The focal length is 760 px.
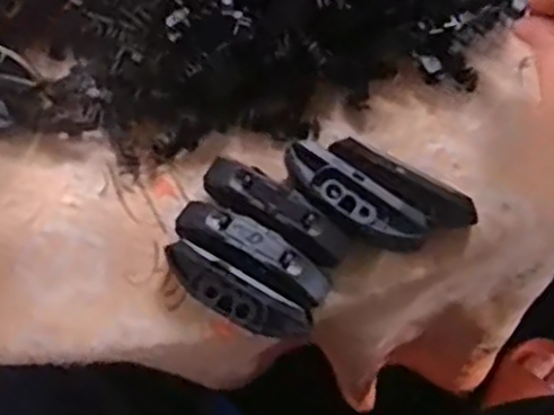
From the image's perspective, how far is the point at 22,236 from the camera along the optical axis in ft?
1.12

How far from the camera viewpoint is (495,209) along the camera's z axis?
0.35m

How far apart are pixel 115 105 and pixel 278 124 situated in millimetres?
75

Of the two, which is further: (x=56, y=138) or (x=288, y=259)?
(x=56, y=138)

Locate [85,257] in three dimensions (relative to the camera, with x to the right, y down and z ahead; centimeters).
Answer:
(-8.5, 2.2, 33.9)

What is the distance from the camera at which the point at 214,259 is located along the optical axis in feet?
1.05

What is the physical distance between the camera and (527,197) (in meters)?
0.34

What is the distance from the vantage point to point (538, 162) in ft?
1.13

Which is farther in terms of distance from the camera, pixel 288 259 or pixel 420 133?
pixel 420 133

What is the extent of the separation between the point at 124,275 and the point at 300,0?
14.6 centimetres

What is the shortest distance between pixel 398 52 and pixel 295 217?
0.331 feet

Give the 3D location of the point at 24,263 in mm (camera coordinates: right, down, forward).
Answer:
(-111, 25, 338)

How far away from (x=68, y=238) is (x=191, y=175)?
0.06 meters

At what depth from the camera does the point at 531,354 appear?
72.0 cm

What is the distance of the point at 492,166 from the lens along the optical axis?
350 mm

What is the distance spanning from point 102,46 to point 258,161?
0.09 metres

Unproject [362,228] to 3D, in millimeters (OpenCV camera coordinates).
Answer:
(37, 9, 327)

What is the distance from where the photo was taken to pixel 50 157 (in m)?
0.35

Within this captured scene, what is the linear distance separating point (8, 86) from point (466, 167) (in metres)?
0.21

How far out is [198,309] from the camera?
336 mm
